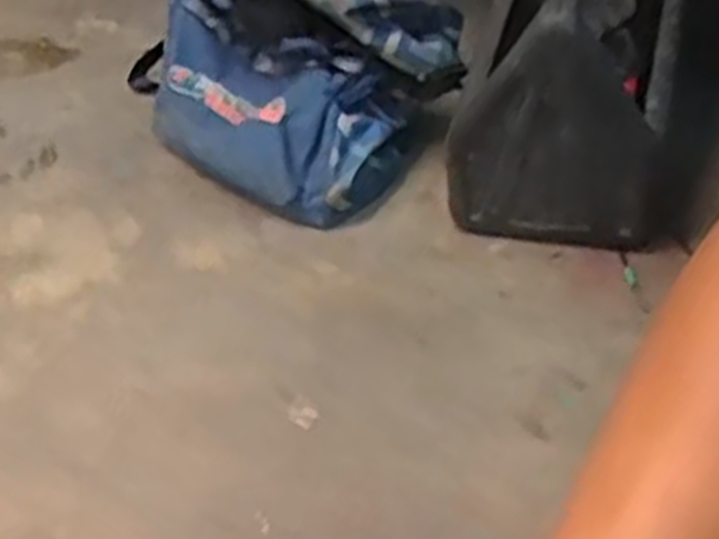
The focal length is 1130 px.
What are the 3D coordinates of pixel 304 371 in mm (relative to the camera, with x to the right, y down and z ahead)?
(-54, 99, 1078)

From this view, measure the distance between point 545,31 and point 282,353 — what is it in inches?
15.08

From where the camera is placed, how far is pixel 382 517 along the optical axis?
920 millimetres

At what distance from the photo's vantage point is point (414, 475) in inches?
37.60

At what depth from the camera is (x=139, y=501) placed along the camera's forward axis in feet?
3.088

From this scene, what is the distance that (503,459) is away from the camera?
969 millimetres

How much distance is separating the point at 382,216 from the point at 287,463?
1.351ft

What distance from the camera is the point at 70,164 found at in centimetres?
138.7

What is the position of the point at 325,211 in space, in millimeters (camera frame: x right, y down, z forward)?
(-38, -61, 1230)

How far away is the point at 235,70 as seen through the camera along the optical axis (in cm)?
130.1

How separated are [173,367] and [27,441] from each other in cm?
15.1

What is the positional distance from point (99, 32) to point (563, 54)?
2.579ft

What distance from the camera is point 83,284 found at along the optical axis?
1.209 metres

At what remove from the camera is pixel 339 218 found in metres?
1.236

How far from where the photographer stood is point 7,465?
98.3 centimetres

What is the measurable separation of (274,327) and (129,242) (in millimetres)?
222

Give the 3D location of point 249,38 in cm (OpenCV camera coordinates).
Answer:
(-12.5, -25.6, 129.2)

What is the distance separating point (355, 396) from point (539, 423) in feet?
0.563
